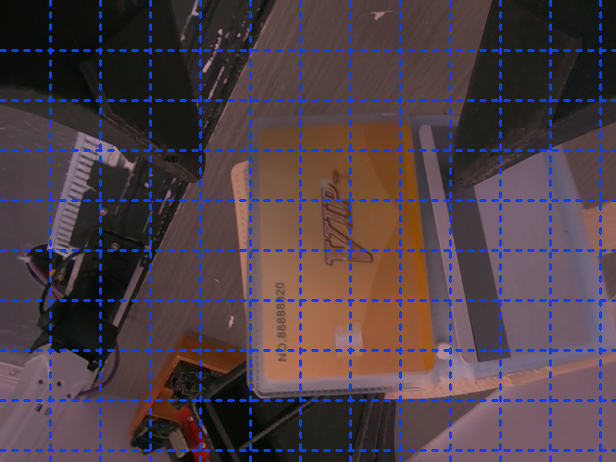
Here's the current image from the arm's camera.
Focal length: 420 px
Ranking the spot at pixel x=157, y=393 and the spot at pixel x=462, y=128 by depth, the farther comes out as the spot at pixel x=157, y=393.
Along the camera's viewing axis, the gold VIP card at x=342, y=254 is 136 millimeters out.
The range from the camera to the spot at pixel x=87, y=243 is 585 millimeters.
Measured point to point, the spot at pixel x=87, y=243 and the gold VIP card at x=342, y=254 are 549 millimeters apart.
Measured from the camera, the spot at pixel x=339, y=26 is 439 millimeters away.
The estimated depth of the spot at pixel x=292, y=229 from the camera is 138 millimeters.
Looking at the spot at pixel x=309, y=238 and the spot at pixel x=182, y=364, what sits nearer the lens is the spot at pixel x=309, y=238.
